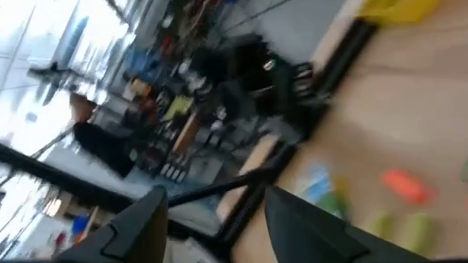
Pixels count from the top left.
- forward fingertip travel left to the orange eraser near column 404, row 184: 0.22m
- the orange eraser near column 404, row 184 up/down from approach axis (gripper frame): 0.11m down
